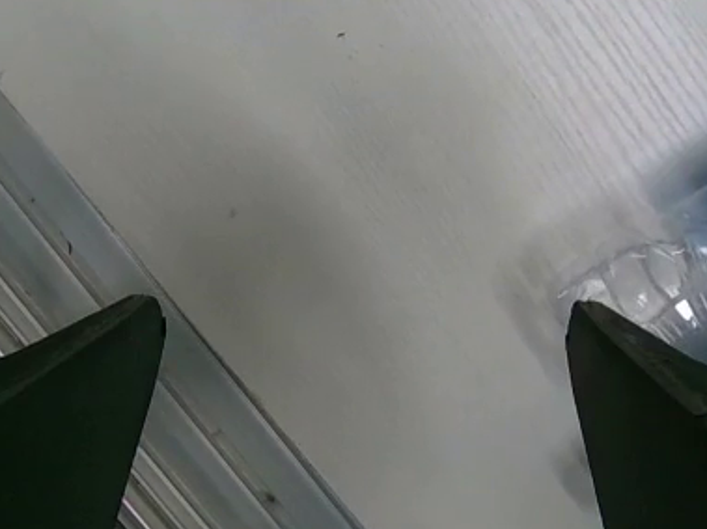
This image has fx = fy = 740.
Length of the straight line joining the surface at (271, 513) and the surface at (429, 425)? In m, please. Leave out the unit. 0.088
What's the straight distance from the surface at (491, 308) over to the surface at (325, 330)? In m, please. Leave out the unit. 0.074
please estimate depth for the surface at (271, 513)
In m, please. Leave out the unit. 0.352
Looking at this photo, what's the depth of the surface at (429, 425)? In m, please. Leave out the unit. 0.334
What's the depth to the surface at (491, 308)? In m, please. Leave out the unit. 0.318
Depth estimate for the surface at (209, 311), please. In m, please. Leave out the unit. 0.329
